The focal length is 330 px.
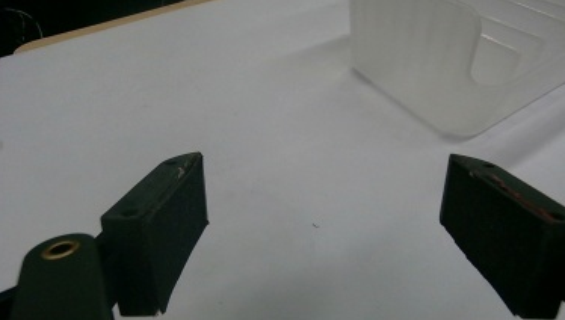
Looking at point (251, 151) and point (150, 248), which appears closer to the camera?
point (150, 248)

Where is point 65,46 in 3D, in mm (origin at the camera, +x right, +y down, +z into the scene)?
(-243, -128, 371)

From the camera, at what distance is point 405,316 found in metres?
0.157

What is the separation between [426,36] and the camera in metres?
0.202

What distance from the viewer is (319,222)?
0.196 metres

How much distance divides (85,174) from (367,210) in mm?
196

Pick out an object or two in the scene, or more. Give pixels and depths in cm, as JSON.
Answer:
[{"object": "scooped handle cutout", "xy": [493, 56], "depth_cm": 20.6}]

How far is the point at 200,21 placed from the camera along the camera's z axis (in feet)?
1.281

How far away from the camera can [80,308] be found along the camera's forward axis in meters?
0.050

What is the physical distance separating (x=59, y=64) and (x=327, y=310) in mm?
358

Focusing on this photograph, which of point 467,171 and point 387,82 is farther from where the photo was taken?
point 387,82

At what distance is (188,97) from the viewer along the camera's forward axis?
289 millimetres

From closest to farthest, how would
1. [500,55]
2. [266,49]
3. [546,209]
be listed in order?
[546,209], [500,55], [266,49]

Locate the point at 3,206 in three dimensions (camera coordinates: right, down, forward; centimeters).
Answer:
(-18.3, 3.0, 22.1)

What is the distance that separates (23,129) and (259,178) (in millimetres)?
209

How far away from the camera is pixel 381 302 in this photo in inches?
6.38

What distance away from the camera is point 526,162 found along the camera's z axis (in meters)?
0.214

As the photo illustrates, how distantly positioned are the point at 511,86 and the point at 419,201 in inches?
3.69
